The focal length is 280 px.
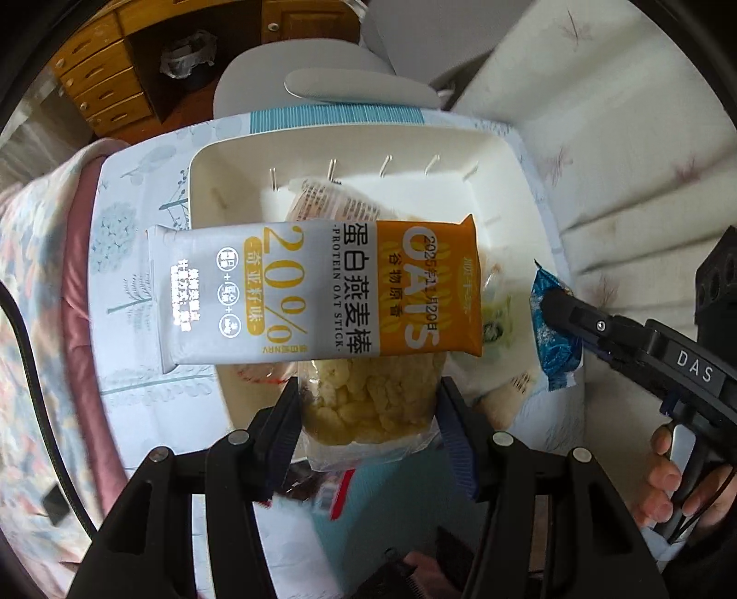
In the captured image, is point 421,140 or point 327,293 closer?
point 327,293

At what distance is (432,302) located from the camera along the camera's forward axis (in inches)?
3.42

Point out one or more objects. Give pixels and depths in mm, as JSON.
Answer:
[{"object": "oat bar packet", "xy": [317, 290], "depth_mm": 78}, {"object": "bin", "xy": [517, 184], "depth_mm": 257}]

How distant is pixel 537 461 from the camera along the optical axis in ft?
0.21

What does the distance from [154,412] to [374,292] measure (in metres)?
0.28

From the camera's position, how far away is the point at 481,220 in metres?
0.32

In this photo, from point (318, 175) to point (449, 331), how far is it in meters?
0.24

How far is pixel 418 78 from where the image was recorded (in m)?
0.40

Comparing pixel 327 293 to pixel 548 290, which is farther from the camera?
pixel 548 290

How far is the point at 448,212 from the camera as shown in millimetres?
316

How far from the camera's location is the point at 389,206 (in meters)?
0.30

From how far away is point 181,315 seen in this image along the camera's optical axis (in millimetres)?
75

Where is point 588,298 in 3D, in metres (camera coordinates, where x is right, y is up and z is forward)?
(0.345, 0.022, 0.342)

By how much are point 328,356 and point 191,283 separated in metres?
0.05

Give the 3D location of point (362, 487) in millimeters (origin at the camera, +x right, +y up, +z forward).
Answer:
(-4, -188, 264)

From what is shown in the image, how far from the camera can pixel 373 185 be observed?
29.3cm

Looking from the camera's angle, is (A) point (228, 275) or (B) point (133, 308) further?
(B) point (133, 308)

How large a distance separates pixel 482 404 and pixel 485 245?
0.628ft
